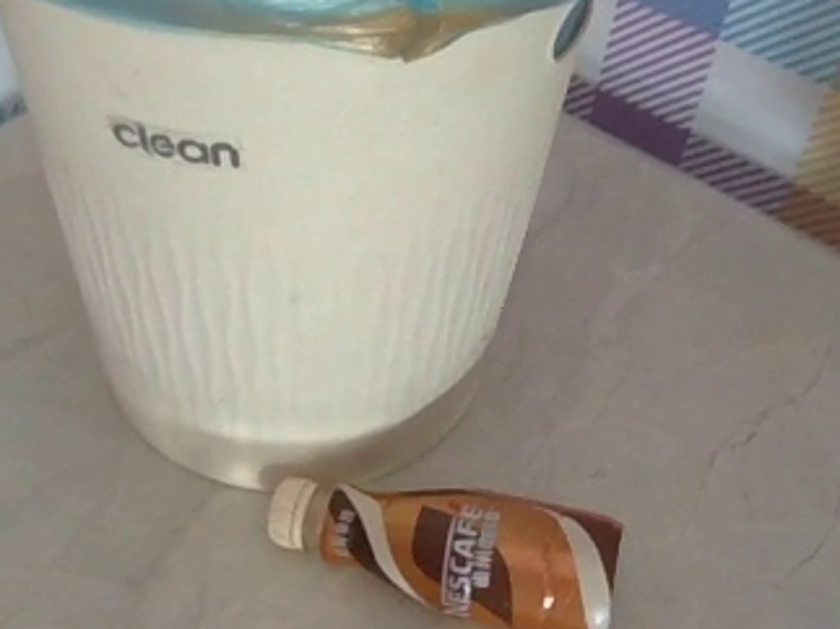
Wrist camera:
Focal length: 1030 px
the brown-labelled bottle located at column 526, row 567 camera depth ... 438 millimeters
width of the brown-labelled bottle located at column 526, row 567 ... 51 millimeters
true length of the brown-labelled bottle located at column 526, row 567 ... 161 millimeters
